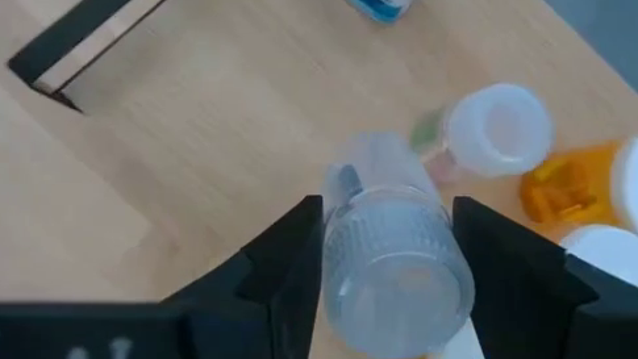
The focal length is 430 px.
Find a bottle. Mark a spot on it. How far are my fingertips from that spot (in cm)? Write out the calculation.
Where the fingertips would meet: pixel (388, 218), depth ≈ 10.9 cm
Bottle: pixel (484, 136), depth ≈ 14.6 cm
Ahead = object depth − fingertip depth = 14.6 − 10.9 = 3.7 cm
Right of the fingertips ≈ 3.7 cm
Down from the fingertips ≈ -2.2 cm
Total distance = √(ahead² + right² + down²) = √(3.7² + 3.7² + (-2.2)²) = 5.7 cm
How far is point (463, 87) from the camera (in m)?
0.207
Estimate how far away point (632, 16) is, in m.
1.340
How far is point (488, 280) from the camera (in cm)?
8.4
